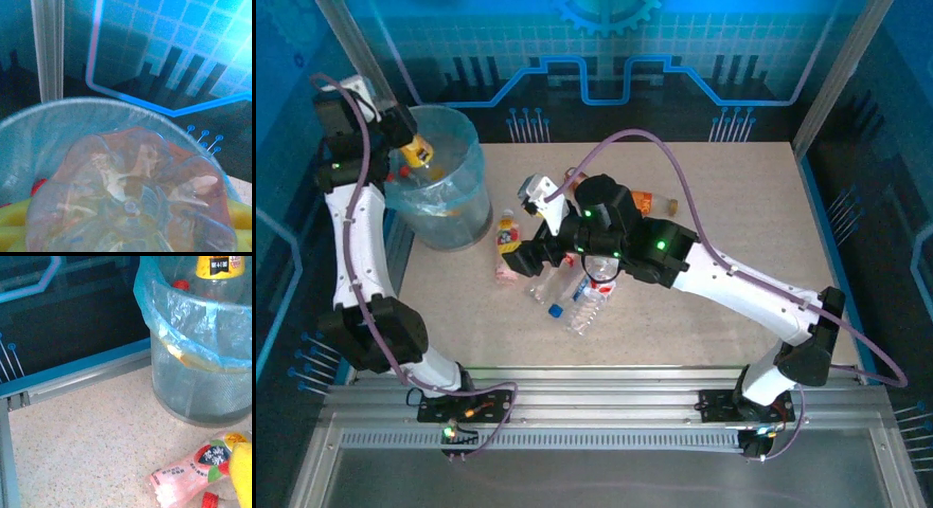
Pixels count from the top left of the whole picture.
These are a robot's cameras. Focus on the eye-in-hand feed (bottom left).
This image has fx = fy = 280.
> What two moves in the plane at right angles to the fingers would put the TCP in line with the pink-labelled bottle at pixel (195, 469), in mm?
137 right, 256 down
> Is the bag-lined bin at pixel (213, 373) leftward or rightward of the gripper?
right
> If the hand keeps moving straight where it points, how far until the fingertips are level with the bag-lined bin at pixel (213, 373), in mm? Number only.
270
